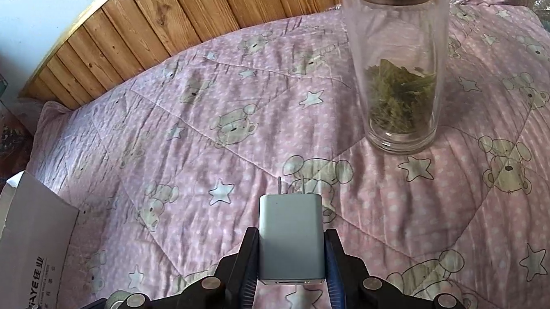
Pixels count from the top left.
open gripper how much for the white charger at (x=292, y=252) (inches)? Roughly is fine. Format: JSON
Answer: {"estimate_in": 1}
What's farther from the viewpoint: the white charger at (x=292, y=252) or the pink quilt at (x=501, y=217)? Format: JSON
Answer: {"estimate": "pink quilt"}
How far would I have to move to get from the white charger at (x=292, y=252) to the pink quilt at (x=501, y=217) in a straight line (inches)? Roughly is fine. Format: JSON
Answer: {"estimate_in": 6}
